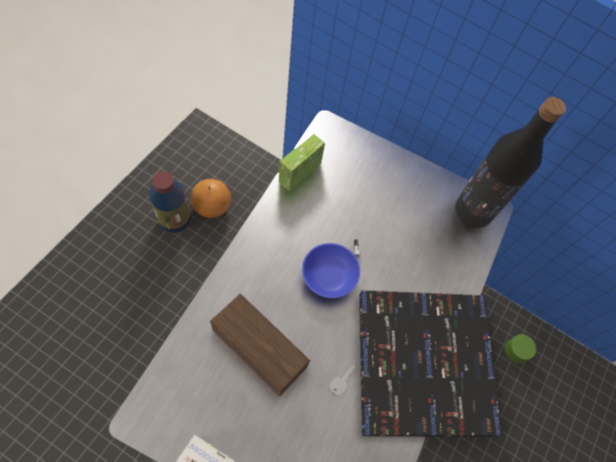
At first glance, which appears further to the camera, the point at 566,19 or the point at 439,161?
the point at 439,161

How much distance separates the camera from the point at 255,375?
81.0 centimetres

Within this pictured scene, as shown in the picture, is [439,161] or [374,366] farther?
[439,161]

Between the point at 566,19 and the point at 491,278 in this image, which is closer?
the point at 566,19

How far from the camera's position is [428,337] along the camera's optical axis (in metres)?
0.830

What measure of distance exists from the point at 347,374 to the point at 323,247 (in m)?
0.209

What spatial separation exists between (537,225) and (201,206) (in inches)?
31.69

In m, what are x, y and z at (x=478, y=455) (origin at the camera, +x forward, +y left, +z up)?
(0.784, -0.255, -0.337)

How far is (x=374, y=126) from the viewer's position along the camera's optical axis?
1309mm

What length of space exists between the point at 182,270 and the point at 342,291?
0.259m

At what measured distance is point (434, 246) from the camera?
930mm

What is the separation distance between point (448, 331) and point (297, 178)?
0.364 m

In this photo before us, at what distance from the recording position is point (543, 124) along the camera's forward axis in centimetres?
71.6

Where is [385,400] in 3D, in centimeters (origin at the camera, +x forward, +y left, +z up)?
(78.4, -11.5, -25.1)

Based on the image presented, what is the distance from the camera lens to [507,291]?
1531mm

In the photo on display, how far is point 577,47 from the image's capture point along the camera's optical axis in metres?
0.848

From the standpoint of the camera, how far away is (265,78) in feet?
6.015
